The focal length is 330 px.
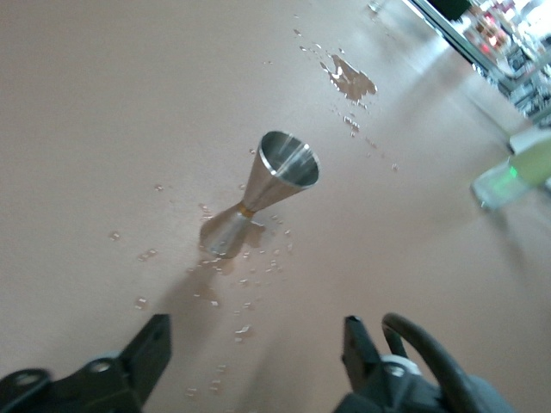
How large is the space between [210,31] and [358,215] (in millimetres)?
341

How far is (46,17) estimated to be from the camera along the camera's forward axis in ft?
1.090

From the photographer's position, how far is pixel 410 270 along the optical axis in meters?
0.424

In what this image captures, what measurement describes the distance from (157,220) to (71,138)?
3.91 inches

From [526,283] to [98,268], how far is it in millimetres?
666

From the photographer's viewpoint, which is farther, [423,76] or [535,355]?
[423,76]

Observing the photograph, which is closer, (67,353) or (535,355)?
(67,353)

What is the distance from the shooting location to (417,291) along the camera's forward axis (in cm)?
40.8

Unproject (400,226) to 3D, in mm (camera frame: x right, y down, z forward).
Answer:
(172, 23, 467)

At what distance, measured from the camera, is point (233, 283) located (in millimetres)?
282

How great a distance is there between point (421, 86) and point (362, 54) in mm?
230

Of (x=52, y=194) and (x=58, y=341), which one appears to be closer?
(x=58, y=341)

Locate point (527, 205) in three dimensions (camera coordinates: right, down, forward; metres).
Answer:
(0.626, -0.013, 0.830)

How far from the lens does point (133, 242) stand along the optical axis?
0.256 meters

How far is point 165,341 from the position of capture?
0.149 m

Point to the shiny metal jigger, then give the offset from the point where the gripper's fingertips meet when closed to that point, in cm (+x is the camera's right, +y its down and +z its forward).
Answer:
(263,195), offset (0.0, -7.2, 7.2)

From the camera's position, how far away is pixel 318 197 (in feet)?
1.328

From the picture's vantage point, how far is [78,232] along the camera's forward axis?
239 millimetres
